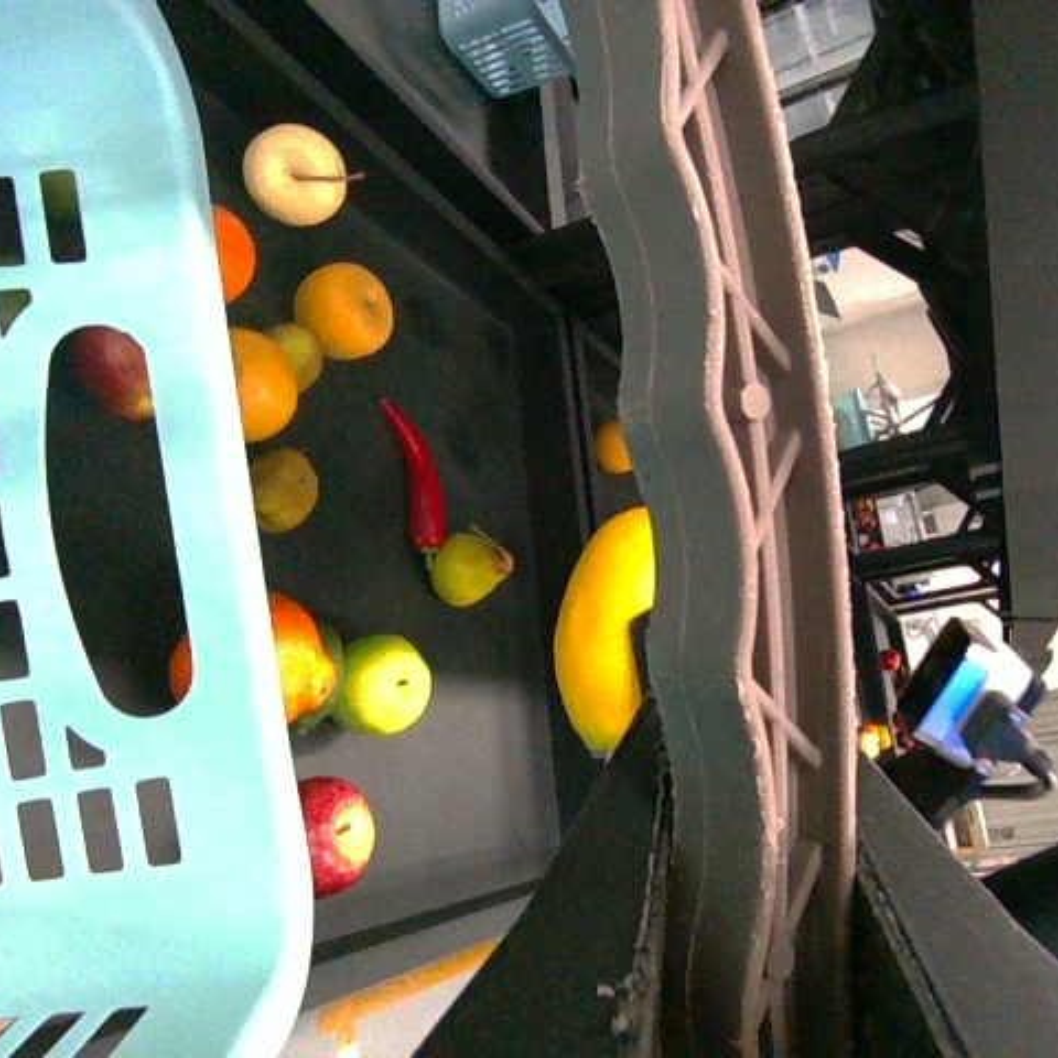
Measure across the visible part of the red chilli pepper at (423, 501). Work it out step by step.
Real size ≈ 13.5 cm
Endpoints: (404, 415), (434, 551)
Size in the image = √((434 − 404)² + (551 − 415)²) = 139 px
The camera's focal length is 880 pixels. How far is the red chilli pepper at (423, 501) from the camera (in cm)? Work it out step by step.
Depth = focal length × real size / size in the image = 880 × 13.5 / 139 = 85.5 cm
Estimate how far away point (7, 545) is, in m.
0.243
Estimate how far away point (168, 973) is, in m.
0.232
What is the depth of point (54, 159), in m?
0.231
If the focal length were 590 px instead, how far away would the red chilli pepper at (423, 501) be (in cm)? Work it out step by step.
Depth = focal length × real size / size in the image = 590 × 13.5 / 139 = 57.3 cm
